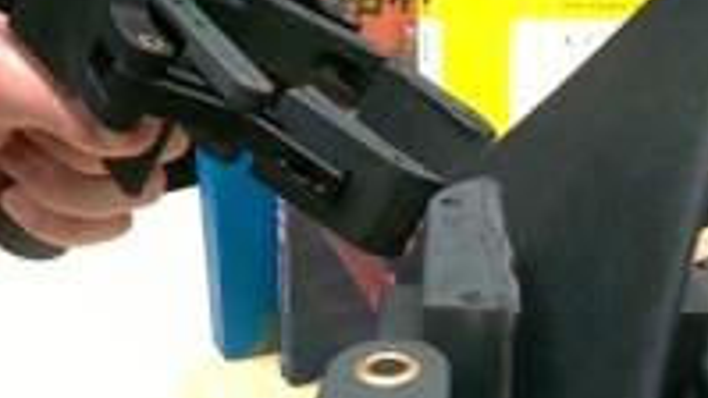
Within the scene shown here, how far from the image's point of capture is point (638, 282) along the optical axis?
0.212 feet

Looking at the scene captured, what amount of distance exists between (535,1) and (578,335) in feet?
0.97

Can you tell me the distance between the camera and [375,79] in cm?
23.5

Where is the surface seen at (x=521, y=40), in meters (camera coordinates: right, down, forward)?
(0.077, -0.072, 0.345)

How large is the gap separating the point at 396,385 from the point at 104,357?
410mm

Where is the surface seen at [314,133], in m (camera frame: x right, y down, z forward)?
(-0.008, -0.014, 0.174)

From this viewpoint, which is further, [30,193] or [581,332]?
[30,193]

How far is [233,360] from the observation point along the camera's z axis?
1.448 feet

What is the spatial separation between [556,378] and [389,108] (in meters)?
0.16

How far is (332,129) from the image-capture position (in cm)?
17.2

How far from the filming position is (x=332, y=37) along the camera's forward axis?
0.764ft

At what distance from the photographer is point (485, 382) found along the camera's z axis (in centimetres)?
7.8

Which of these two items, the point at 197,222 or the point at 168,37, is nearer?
the point at 168,37

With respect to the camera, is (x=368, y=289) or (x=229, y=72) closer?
(x=229, y=72)

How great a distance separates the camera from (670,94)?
0.07 meters

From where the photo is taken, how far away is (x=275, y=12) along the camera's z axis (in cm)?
23.2

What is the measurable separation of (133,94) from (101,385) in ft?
0.95

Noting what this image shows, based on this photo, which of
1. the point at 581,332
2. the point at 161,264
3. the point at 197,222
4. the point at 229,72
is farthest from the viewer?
the point at 197,222

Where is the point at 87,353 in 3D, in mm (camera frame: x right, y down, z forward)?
(-145, 86, 450)

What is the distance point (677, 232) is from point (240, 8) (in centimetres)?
18.6

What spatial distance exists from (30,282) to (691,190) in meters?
0.52

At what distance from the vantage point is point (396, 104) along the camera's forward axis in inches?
9.12

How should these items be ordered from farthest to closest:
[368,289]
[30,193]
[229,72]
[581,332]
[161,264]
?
1. [161,264]
2. [368,289]
3. [30,193]
4. [229,72]
5. [581,332]
